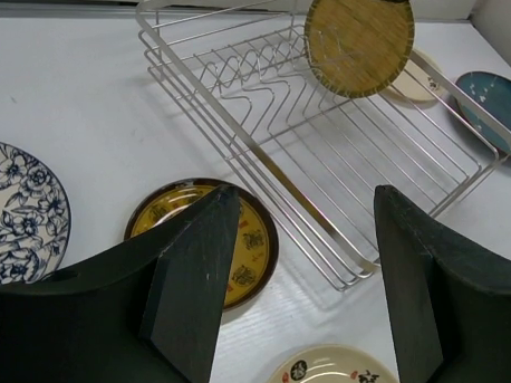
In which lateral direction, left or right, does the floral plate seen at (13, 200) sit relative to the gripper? left
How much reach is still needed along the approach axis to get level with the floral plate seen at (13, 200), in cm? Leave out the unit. 13.3
